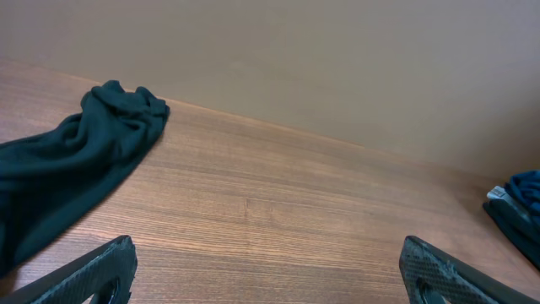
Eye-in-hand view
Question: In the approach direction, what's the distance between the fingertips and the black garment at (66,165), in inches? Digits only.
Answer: 7

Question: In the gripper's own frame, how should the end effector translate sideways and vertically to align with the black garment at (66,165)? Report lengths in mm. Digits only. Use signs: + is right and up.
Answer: [-209, -61]

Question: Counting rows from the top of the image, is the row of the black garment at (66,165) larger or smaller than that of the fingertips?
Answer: smaller

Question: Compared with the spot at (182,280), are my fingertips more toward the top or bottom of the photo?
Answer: top

